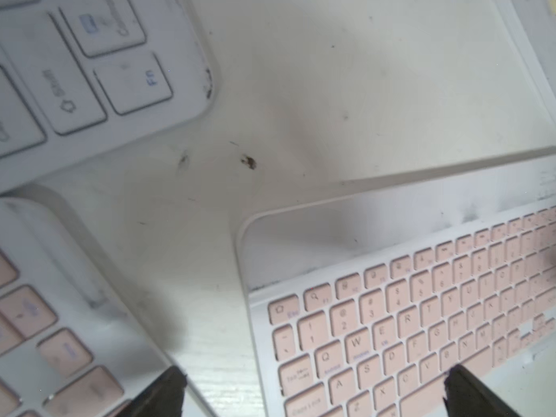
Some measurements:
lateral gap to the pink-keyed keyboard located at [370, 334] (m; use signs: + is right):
+0.030
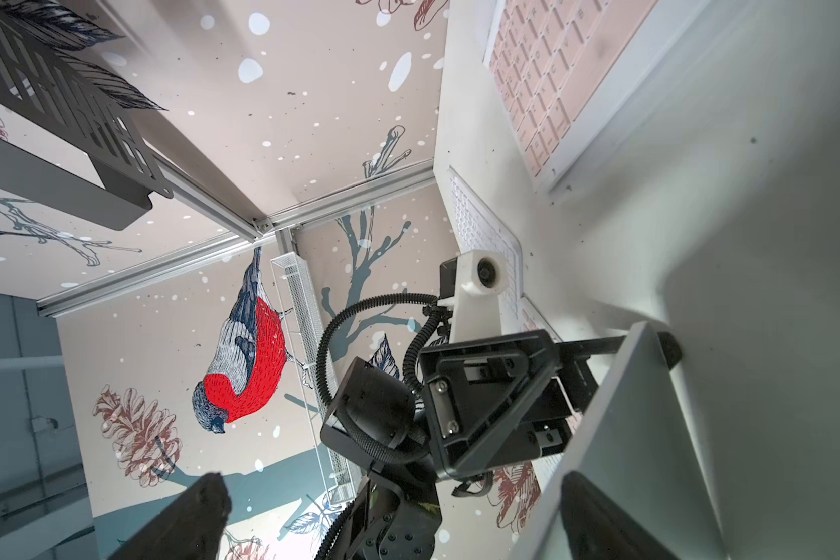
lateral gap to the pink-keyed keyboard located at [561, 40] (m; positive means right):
+0.093
